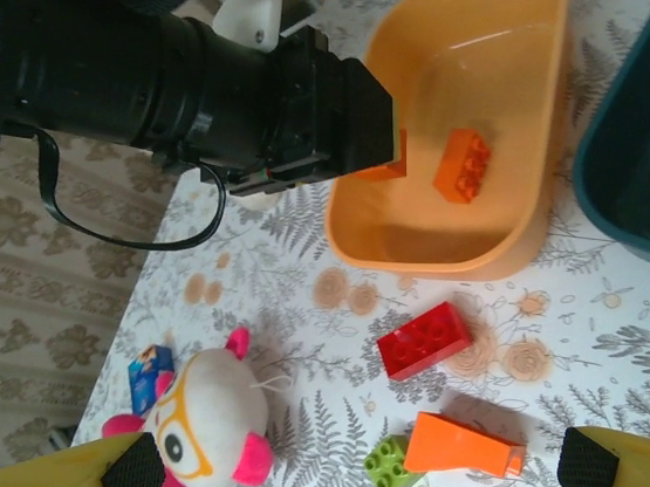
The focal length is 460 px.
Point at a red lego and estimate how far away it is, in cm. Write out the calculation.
Pixel: (437, 335)
Edges: (384, 363), (462, 321)
Size in pixels = √((462 − 384)² + (363 − 321)²) = 89 px
True size ≈ 6.6 cm
Depth = focal length × true size / size in pixels = 460 × 6.6 / 89 = 34.1 cm
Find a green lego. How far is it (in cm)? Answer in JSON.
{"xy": [384, 464], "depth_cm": 31.8}
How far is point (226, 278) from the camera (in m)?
0.523
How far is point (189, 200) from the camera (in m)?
0.627
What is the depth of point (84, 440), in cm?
60.7
